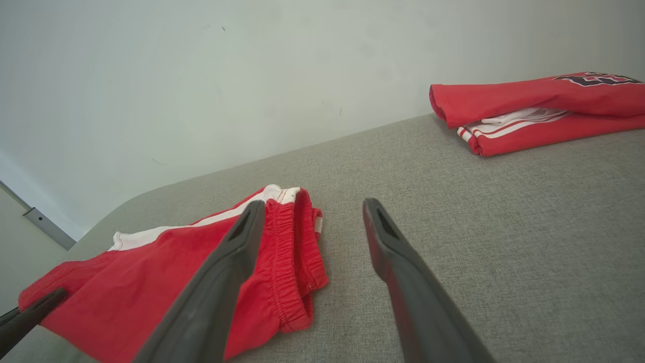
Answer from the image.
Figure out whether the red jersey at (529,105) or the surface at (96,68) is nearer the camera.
Should be the red jersey at (529,105).
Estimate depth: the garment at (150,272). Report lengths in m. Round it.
The camera is 0.24 meters from the garment at (150,272).
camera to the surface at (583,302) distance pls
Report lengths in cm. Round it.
Approximately 13 centimeters.
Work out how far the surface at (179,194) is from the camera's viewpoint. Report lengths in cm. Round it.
44 centimeters or so.
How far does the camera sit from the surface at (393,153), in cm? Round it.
The surface at (393,153) sits about 31 centimeters away.
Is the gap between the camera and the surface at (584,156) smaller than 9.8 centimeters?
No
